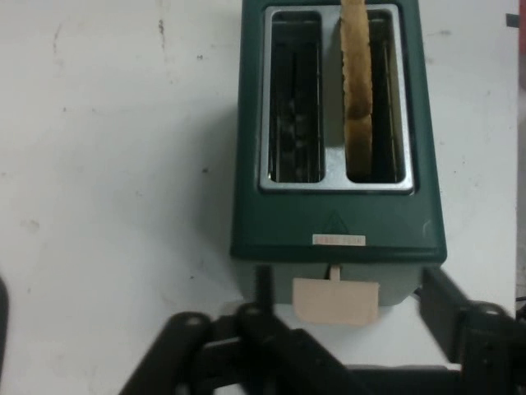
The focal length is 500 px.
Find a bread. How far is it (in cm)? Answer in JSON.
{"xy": [357, 90], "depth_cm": 26.9}
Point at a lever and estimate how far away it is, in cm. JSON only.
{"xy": [336, 300], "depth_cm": 30.6}
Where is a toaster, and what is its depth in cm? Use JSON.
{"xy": [336, 222], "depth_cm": 29.2}
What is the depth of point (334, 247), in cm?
28.9
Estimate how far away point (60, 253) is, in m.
0.463
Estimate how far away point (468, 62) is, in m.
0.518
